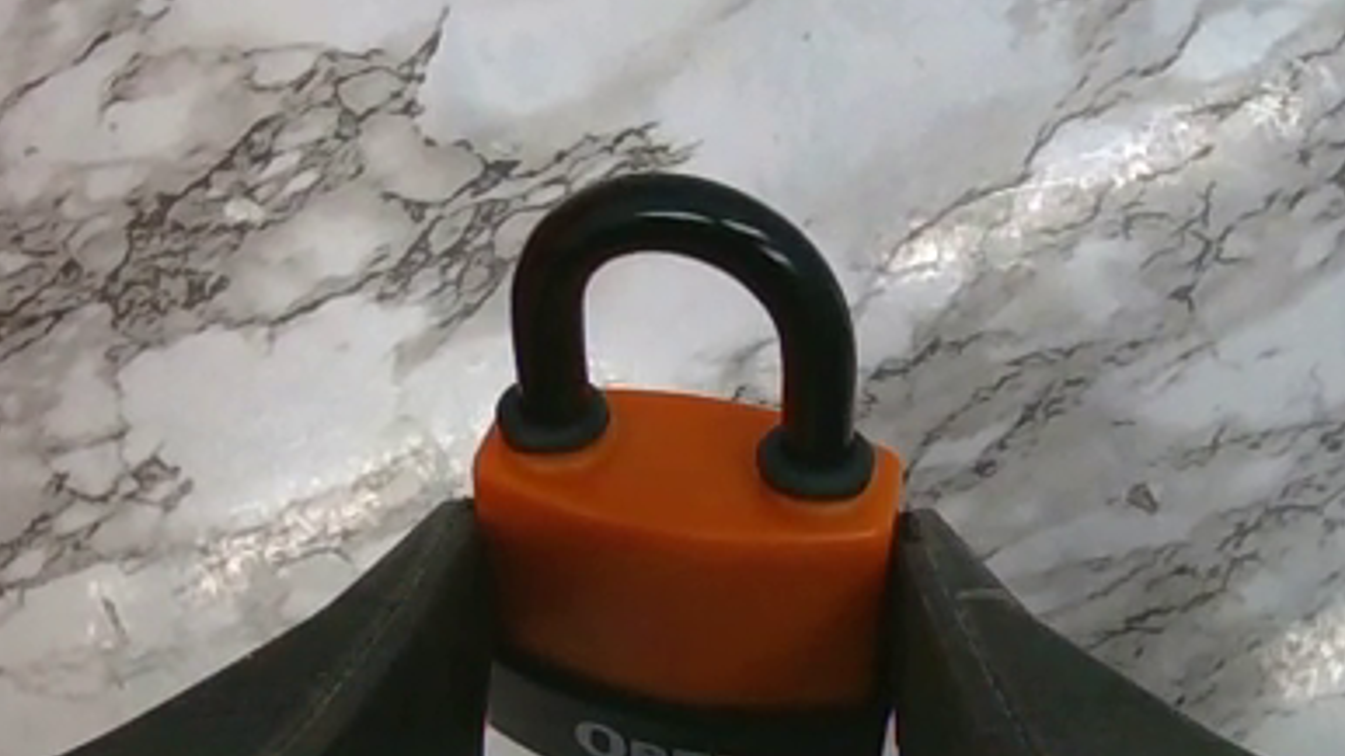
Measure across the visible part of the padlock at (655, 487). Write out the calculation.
Real size: about 4.2 cm
Endpoints: (474, 476), (898, 503)
Size in the image = sqrt((898 - 474)^2 + (503 - 476)^2) = 425 px
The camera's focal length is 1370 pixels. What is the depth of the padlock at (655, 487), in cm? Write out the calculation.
Depth = focal length * real size / size in the image = 1370 * 4.2 / 425 = 13.5 cm
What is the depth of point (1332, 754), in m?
0.28
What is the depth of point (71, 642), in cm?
27.7
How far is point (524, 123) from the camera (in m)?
0.28
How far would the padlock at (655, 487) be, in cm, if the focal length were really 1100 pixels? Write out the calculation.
Depth = focal length * real size / size in the image = 1100 * 4.2 / 425 = 10.9 cm
